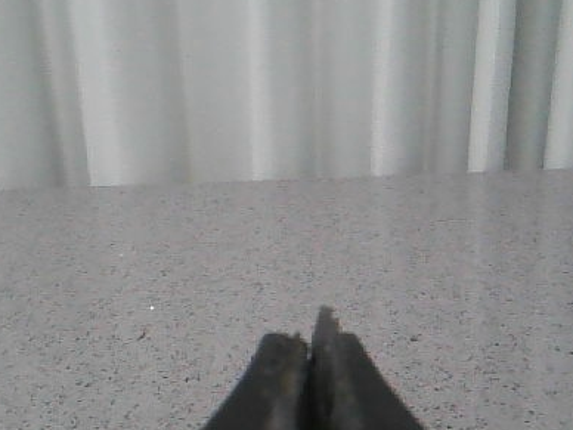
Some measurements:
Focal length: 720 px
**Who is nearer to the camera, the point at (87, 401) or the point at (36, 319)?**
the point at (87, 401)

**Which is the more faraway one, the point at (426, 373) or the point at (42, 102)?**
the point at (42, 102)

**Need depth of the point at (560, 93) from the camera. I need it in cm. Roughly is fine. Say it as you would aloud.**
seventy-seven centimetres

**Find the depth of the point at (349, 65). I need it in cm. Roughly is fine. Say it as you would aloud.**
seventy-six centimetres

